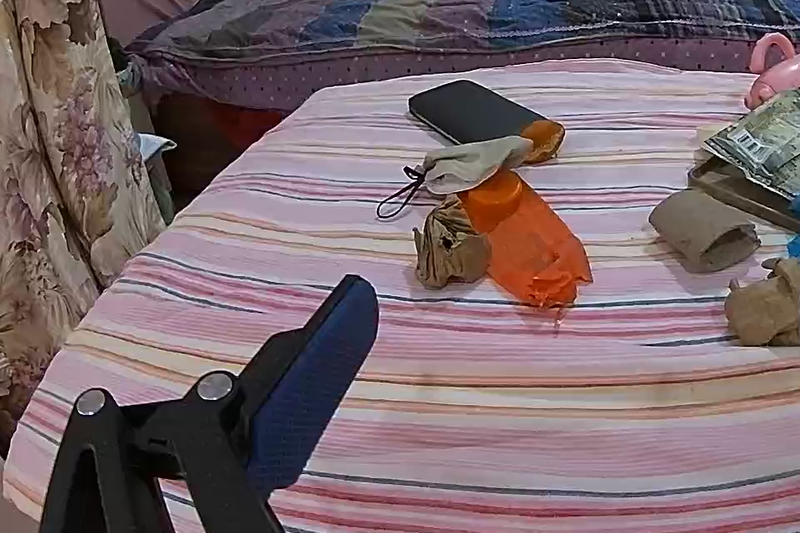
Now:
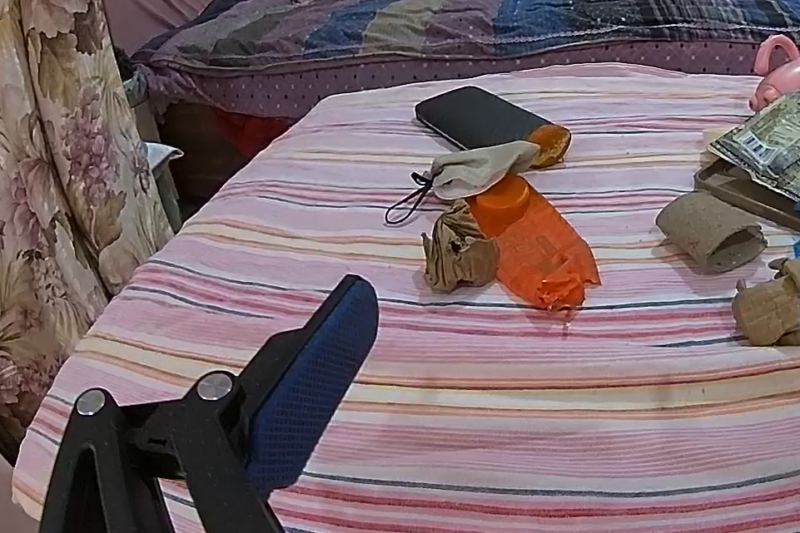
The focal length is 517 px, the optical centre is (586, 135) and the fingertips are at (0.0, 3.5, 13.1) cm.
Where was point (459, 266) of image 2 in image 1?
[450, 262]
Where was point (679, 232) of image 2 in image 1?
[672, 230]
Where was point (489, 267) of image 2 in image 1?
[480, 263]
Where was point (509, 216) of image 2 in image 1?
[501, 212]
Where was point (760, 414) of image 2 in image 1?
[751, 415]
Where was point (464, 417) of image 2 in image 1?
[456, 414]
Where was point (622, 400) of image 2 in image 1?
[613, 399]
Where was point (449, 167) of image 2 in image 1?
[441, 162]
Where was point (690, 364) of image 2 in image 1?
[681, 364]
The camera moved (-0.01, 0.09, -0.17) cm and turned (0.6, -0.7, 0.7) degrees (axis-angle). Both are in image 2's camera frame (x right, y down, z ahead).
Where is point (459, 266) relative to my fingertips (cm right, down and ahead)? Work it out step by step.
Match in image 1: (450, 262)
Lens distortion: small
With the camera's turn undone = (450, 262) rotated by (-0.6, 0.7, -0.7) degrees = (458, 269)
Parallax in y = 269 - 266 = 3 px, too small to triangulate
Depth by eye ≈ 27.9 cm
Right of the camera ≈ -7.2 cm
Down from the camera ≈ 7.4 cm
Offset = (right, down, depth) - fingertips = (-7.2, 7.4, 27.9) - (0.0, 3.5, 13.1) = (-7.2, 3.9, 14.8) cm
Between the fingers? no
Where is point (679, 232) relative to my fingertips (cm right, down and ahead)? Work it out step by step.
Match in image 1: (672, 230)
Lens distortion: small
With the camera's turn undone = (672, 230) rotated by (-0.6, 0.7, -0.7) degrees = (680, 235)
Parallax in y = 235 - 232 = 3 px, too small to triangulate
Depth by eye ≈ 30.7 cm
Right of the camera ≈ 5.7 cm
Down from the camera ≈ 5.9 cm
Offset = (right, down, depth) - fingertips = (5.7, 5.9, 30.7) - (0.0, 3.5, 13.1) = (5.7, 2.4, 17.6) cm
Between the fingers? no
